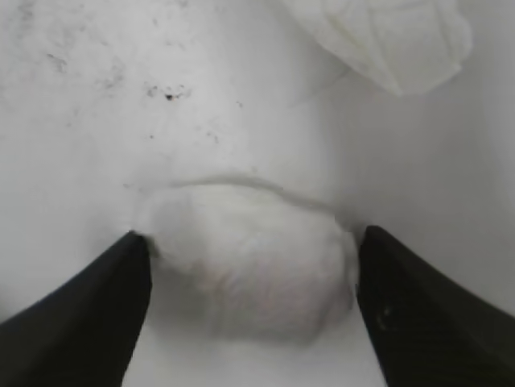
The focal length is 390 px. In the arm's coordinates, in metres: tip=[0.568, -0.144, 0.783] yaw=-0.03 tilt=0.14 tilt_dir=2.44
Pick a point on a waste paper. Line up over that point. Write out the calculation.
Waste paper: pixel (253, 261)
Spot straight below the gripper: (255, 261)
Gap right in the picture ~ 0.000 m
Gap up in the picture ~ 0.006 m
Picture right, in the arm's axes = (cos(yaw), sin(yaw)) = (cos(-0.03), sin(-0.03)) = (1.000, -0.030)
Picture up, in the arm's axes = (-sin(yaw), cos(yaw)) = (0.030, 1.000)
Move = gap right * picture right + gap up * picture up = 0.000 * (1.000, -0.030) + 0.006 * (0.030, 1.000) = (0.000, 0.006) m
New position = tip + move = (0.568, -0.144) + (0.000, 0.006) = (0.568, -0.138) m
Distance to move = sqrt(0.000**2 + 0.006**2) = 0.006 m
Lined up before the move (within 0.02 m)? 0.006 < 0.02, so yes
